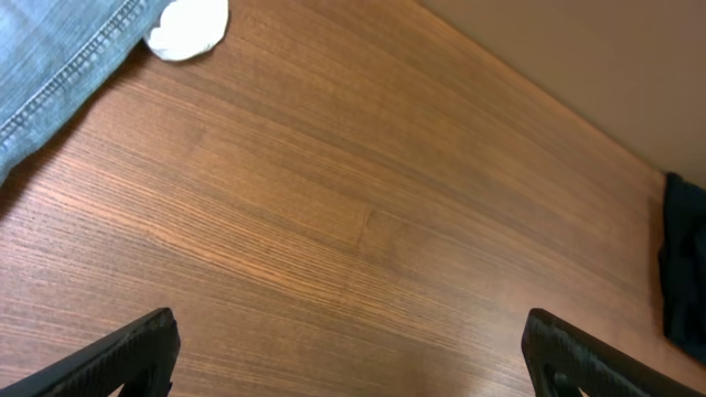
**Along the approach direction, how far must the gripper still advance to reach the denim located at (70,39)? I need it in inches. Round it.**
8 in.

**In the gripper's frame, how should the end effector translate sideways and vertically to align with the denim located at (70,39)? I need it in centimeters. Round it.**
Left: 20 cm, up: 6 cm.

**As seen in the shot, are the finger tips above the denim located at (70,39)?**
No.

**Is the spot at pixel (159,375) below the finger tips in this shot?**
Yes.

